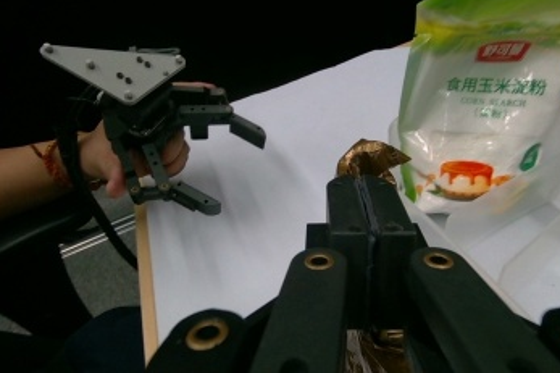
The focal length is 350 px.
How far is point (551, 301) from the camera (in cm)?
25.7
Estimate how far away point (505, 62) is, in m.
0.26
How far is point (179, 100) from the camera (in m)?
0.33
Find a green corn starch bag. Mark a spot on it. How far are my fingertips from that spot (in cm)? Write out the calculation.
Where the fingertips would meet: at (356, 199), depth ≈ 11.2 cm
Green corn starch bag: at (496, 47), depth ≈ 24.9 cm
Forward = object depth - fingertip depth = 24.9 - 11.2 = 13.7 cm
Right of the fingertips ≈ 11.1 cm
Down from the fingertips ≈ -10.0 cm
Total distance = √(forward² + right² + down²) = √(13.7² + 11.1² + (-10.0)²) = 20.3 cm
